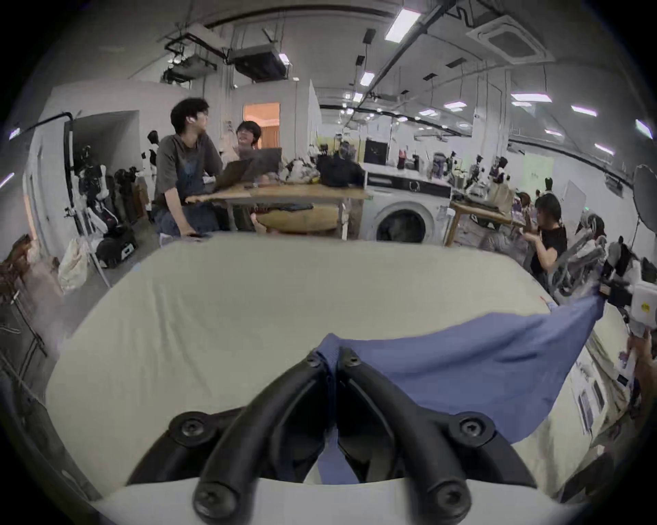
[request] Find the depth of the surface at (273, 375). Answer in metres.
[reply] Around 0.335 metres.
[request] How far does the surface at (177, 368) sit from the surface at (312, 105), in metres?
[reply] Around 6.856 metres.
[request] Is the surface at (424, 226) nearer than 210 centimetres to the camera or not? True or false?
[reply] True.
